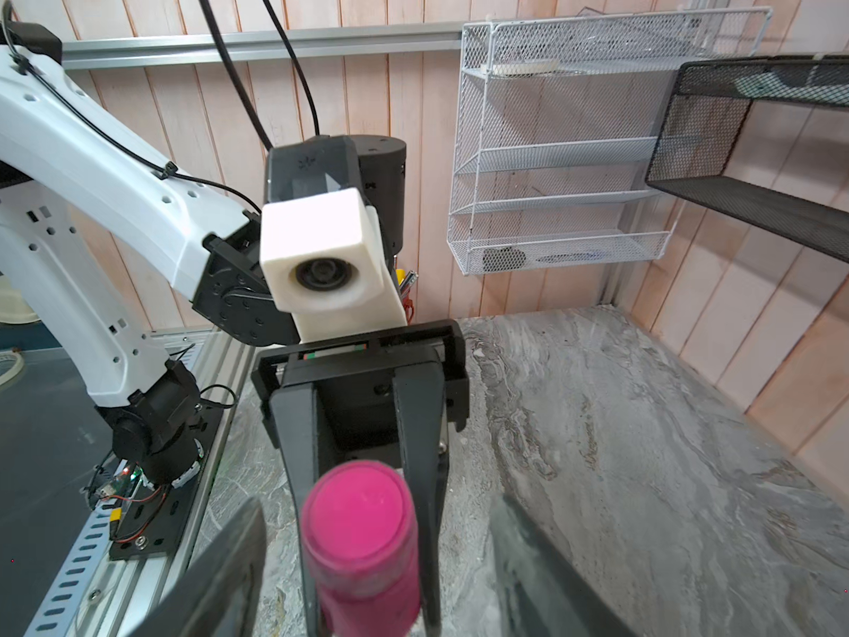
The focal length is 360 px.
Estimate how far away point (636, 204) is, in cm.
63.6
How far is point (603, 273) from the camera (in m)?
0.75
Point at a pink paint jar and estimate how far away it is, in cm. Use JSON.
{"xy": [358, 519], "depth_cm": 9.0}
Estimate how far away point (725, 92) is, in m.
0.39
